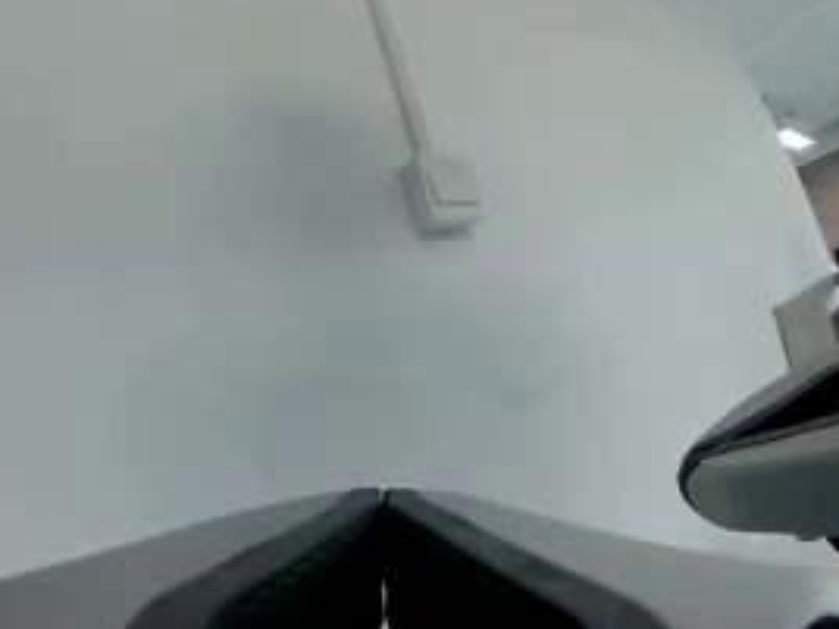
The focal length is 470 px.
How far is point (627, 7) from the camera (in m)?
1.13
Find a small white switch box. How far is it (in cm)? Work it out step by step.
Position in the image: (442, 186)
Edge pixels: (435, 156), (452, 232)
Span in pixels = √((452 − 435)² + (232 − 156)²) = 78 px
True span ≈ 9.2 cm
Depth = focal length × true span ÷ span in pixels = 470 × 9.2 ÷ 78 = 55.4 cm
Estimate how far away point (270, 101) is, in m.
0.51
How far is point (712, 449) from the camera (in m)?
0.14
